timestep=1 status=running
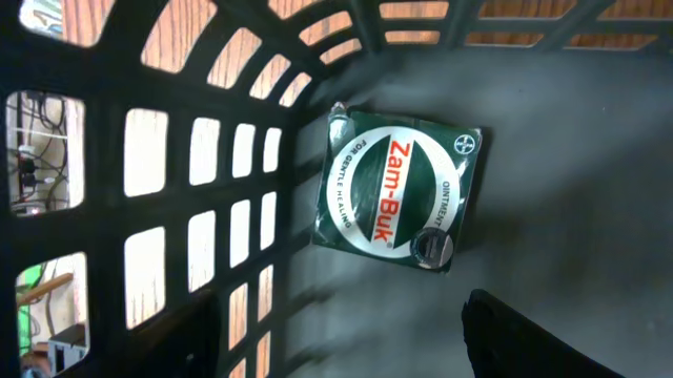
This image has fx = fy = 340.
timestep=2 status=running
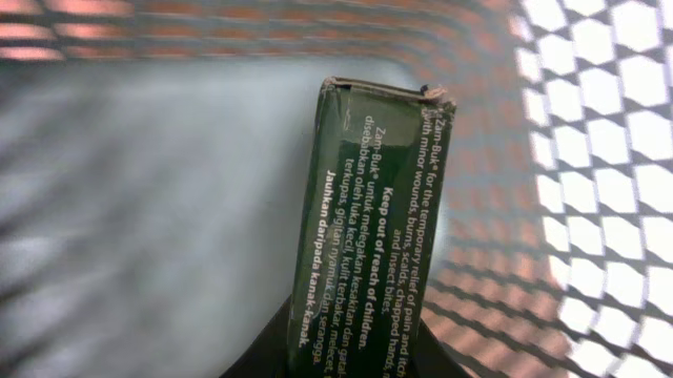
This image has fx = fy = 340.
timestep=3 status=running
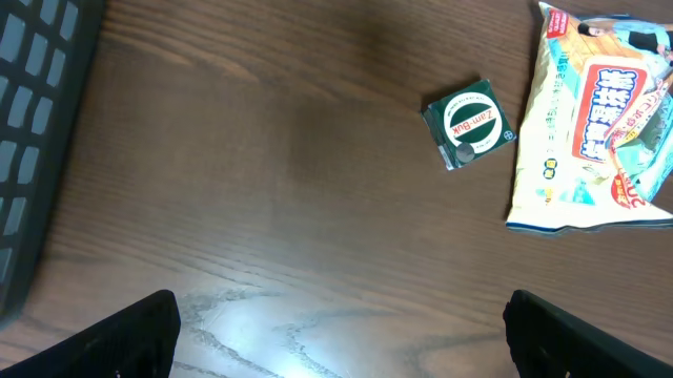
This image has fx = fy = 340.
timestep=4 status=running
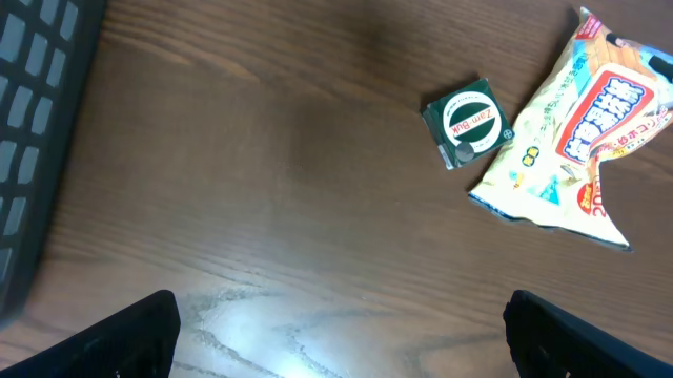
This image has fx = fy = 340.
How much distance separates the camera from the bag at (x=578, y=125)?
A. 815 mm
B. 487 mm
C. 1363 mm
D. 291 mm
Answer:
D. 291 mm
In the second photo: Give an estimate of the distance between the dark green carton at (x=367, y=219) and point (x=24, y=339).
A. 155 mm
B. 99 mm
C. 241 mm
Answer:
C. 241 mm
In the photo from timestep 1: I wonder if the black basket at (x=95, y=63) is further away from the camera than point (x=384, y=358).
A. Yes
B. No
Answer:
B. No
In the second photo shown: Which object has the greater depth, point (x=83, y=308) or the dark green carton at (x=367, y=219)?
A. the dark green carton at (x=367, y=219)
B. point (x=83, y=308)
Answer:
B. point (x=83, y=308)
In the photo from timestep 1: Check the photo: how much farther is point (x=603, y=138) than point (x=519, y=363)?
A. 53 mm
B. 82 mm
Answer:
B. 82 mm
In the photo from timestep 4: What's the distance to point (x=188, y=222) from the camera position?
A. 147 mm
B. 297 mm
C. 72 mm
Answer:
B. 297 mm
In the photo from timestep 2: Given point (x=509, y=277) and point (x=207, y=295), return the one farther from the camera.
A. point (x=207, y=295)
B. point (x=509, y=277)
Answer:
B. point (x=509, y=277)
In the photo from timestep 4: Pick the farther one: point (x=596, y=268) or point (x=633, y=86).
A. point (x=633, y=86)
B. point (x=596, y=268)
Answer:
B. point (x=596, y=268)
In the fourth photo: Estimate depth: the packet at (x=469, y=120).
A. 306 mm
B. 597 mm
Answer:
A. 306 mm
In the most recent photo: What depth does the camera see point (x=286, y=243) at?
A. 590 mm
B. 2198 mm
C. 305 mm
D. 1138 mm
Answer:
C. 305 mm
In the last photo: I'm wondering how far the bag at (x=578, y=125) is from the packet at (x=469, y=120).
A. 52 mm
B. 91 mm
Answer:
B. 91 mm
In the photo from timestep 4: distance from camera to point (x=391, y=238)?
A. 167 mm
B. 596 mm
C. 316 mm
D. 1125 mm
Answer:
C. 316 mm
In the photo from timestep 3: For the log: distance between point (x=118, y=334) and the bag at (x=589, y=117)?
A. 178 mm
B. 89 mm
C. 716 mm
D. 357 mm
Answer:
D. 357 mm
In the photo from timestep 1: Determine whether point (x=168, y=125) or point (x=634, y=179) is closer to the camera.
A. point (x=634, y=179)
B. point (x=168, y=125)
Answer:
B. point (x=168, y=125)
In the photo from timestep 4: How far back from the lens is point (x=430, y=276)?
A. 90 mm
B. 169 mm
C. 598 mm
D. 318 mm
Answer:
D. 318 mm
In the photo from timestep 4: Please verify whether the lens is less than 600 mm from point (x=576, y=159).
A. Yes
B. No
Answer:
A. Yes
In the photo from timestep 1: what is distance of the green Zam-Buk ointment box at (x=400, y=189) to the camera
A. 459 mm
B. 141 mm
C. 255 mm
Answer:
B. 141 mm
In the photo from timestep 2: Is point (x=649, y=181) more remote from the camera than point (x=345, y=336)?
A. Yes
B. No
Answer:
A. Yes
